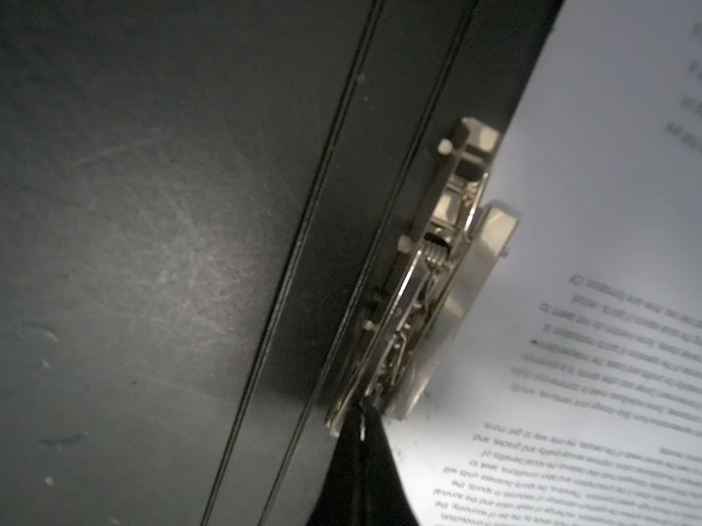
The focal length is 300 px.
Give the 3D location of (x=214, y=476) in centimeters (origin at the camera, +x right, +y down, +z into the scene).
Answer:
(-4.6, 6.7, 10.3)

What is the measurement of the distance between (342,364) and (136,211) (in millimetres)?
67

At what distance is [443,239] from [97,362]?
3.95 inches

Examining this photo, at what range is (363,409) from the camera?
0.300ft

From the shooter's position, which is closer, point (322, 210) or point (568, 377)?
point (322, 210)

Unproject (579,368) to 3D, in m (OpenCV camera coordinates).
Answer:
(0.079, 0.034, 0.099)

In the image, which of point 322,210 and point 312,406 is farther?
point 312,406

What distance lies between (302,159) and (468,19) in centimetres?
4.8

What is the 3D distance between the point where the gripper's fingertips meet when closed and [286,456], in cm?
2.9

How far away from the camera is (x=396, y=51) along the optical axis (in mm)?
66

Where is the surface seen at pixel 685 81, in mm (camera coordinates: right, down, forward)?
(85, -43, 71)

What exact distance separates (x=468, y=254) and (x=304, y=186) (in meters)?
0.046

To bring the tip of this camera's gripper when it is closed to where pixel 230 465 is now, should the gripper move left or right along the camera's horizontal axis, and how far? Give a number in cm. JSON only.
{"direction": "left", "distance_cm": 4.3}

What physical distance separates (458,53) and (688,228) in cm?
8.8

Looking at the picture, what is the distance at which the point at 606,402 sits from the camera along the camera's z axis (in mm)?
107

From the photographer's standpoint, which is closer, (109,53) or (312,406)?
(109,53)

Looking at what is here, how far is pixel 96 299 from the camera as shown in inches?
3.13

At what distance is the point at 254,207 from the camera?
7.5 cm

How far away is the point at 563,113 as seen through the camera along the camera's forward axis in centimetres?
7.1

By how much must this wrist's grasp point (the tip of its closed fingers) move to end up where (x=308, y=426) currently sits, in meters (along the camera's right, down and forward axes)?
(-0.017, 0.002, 0.004)

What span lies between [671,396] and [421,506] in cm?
10.4

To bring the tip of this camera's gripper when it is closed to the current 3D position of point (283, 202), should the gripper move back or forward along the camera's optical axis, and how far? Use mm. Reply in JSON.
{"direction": "back", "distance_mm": 20}

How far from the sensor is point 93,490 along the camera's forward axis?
101 mm

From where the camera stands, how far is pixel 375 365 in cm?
8.7

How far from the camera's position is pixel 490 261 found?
0.080 m
